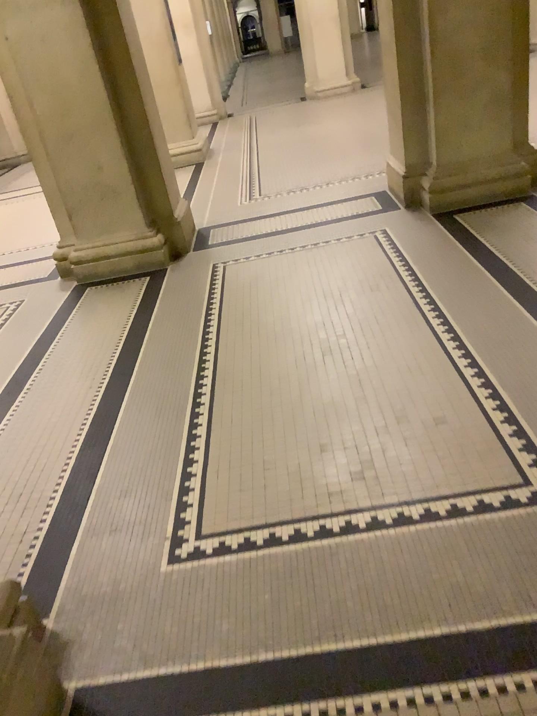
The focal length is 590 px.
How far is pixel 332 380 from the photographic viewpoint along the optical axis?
2545 mm

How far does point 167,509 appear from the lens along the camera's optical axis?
2.03 metres

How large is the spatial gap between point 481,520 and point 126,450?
1.37m

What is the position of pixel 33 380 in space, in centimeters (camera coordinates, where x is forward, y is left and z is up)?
(313, 124, -16)

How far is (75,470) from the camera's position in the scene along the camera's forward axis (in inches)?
92.4

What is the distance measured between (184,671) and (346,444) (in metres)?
0.95

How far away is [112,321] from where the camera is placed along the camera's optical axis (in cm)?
366

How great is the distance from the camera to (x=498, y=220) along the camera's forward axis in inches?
153

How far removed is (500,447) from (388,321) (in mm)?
1067

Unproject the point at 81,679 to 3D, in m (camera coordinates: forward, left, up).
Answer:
(1.52, 0.48, -0.85)

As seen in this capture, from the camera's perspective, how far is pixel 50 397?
2930mm

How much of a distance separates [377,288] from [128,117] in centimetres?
216

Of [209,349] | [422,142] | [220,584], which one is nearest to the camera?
[220,584]

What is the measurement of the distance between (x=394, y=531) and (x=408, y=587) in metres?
0.20

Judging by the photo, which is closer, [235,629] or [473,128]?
[235,629]

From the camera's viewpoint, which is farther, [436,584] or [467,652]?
[436,584]

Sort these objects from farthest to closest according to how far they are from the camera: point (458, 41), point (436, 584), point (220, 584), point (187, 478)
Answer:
1. point (458, 41)
2. point (187, 478)
3. point (220, 584)
4. point (436, 584)

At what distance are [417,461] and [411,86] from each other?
3.09 m

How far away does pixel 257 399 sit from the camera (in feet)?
8.28

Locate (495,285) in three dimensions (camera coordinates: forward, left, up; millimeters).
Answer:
(3055, -1175, 335)

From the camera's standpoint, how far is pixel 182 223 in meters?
4.54

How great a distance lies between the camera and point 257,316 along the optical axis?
3.28 meters

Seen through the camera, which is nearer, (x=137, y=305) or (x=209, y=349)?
(x=209, y=349)
